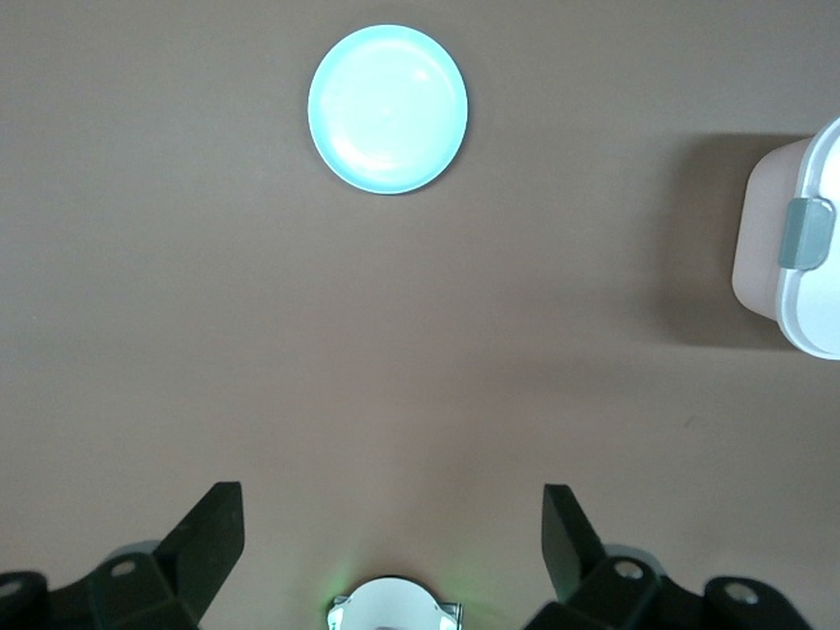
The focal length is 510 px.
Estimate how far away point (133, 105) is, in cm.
61.4
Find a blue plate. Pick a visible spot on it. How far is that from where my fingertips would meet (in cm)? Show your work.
Where the fingertips would meet: pixel (392, 513), depth ≈ 16.4 cm
Blue plate: pixel (386, 92), depth ≈ 59.3 cm
Ahead = object depth − fingertip depth = 59.3 − 16.4 = 42.9 cm
Right of the fingertips ≈ -3.4 cm
Down from the fingertips ≈ -32.9 cm
Straight-line distance = √(ahead² + right² + down²) = √(42.9² + (-3.4)² + (-32.9)²) = 54.2 cm
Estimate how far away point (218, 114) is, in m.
0.61
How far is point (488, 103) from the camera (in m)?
0.60
